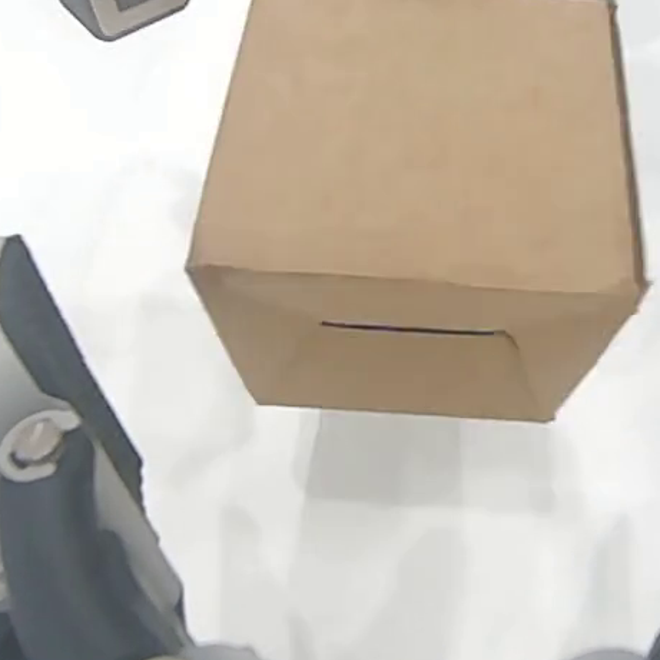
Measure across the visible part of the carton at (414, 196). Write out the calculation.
Real span ≈ 7.9 cm
Endpoints: (205, 182), (639, 211)
Span in the image = √((639 - 205)² + (211 - 182)²) = 435 px
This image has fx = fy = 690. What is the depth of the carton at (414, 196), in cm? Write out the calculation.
Distance = focal length × real span / span in the image = 690 × 7.9 / 435 = 12.5 cm
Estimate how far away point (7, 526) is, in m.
0.071
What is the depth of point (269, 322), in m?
0.132
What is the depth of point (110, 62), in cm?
38.2
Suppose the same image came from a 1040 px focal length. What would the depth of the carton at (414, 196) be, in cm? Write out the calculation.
Distance = focal length × real span / span in the image = 1040 × 7.9 / 435 = 18.9 cm
